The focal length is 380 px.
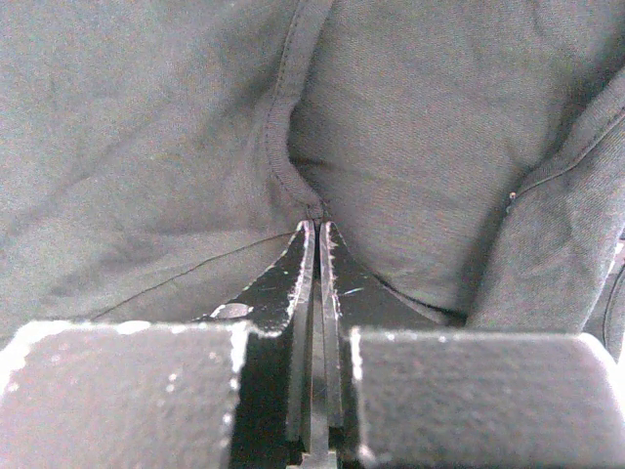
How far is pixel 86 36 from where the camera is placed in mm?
142

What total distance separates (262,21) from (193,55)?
2.8cm

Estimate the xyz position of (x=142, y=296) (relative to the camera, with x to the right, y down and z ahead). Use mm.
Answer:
(-82, 28, 179)

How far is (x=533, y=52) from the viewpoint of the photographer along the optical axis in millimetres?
132

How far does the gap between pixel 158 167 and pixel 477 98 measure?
0.126 metres

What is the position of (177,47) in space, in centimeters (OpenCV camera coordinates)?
(-5.1, -6.9, 13.8)

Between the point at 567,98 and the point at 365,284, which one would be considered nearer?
the point at 365,284

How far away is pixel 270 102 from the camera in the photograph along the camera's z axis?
0.486ft

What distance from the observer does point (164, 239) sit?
16.9cm

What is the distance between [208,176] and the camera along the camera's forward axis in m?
0.156

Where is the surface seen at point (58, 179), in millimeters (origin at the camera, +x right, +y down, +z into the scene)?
(-110, -25, 161)

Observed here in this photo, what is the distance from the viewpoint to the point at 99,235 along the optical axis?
16.9 cm

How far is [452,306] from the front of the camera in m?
0.165

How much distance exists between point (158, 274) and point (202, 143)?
65 mm

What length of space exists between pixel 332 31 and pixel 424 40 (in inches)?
1.29

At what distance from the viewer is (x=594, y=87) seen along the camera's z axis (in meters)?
0.134

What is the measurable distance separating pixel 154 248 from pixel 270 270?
0.090 metres

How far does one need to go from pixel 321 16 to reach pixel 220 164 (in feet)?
0.219

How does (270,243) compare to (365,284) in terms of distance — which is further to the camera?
(270,243)

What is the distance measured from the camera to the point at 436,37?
0.133 metres

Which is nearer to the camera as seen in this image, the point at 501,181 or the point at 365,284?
the point at 365,284
